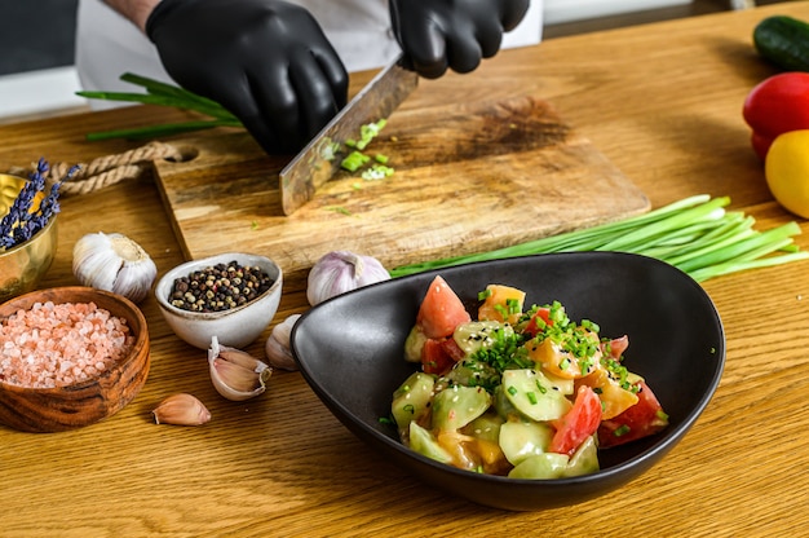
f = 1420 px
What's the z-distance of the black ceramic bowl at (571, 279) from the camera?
36.1 inches
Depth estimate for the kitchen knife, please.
41.9 inches
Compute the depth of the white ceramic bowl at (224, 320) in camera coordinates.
35.2 inches
